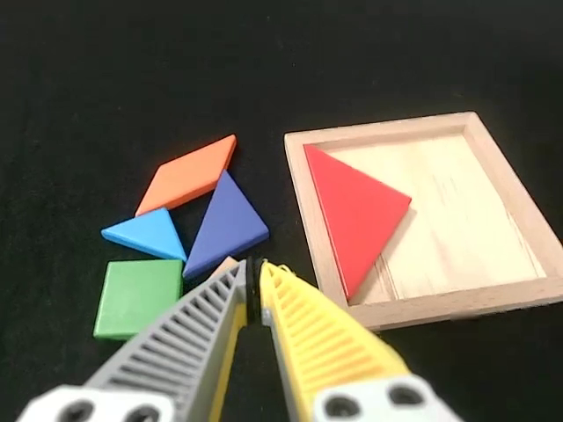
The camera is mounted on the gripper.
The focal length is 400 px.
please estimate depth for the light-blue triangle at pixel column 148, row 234 0.192m
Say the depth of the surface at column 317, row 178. 0.213m
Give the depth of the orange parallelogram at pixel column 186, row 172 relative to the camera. 0.214m
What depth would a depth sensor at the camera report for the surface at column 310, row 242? 0.196m
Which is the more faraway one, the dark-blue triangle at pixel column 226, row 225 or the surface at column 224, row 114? the surface at column 224, row 114
